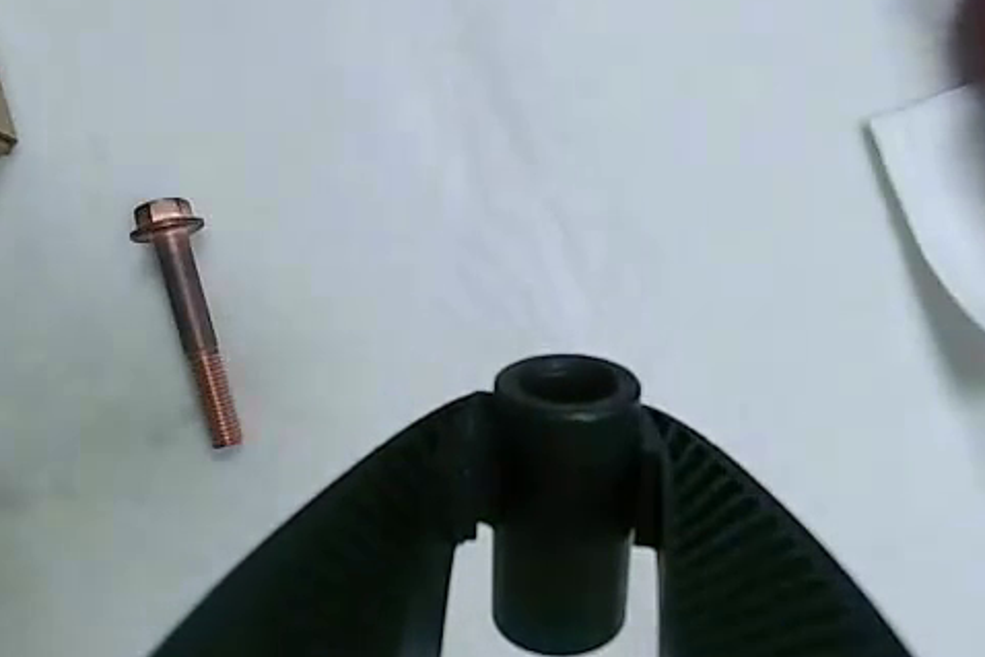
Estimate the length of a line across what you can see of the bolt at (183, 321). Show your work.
True size ≈ 6.1 cm
Endpoints: (161, 198), (198, 403)
Size in pixels = √((198 − 161)² + (403 − 198)²) = 208 px
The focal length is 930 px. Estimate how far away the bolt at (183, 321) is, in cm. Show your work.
Distance from the camera = focal length × true size ÷ size in pixels = 930 × 6.1 ÷ 208 = 27.3 cm
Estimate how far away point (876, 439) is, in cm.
27.8
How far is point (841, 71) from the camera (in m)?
0.292
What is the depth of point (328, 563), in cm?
9.8
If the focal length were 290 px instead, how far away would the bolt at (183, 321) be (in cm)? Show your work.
Distance from the camera = focal length × true size ÷ size in pixels = 290 × 6.1 ÷ 208 = 8.5 cm
